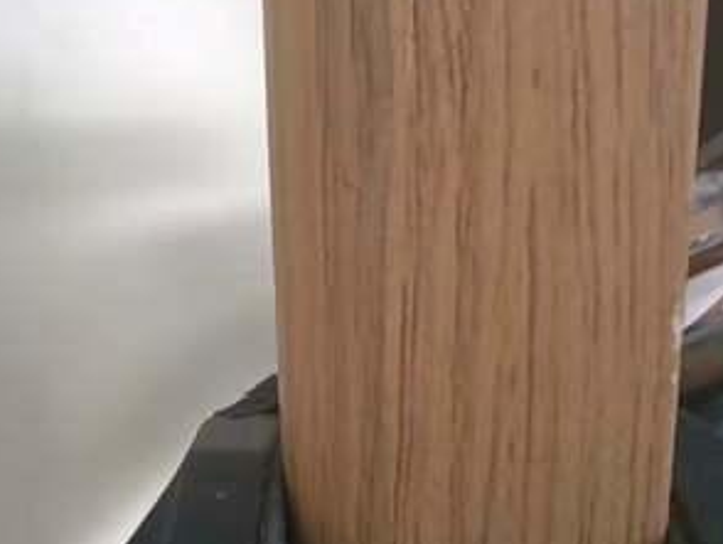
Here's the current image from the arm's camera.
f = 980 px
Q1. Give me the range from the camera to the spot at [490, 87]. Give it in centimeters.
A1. 6 cm.

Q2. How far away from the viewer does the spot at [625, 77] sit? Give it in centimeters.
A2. 7 cm.

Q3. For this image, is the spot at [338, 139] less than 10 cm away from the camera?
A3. Yes.

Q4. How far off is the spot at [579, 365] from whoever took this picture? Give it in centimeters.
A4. 7 cm.

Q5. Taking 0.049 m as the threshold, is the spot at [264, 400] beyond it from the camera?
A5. Yes.

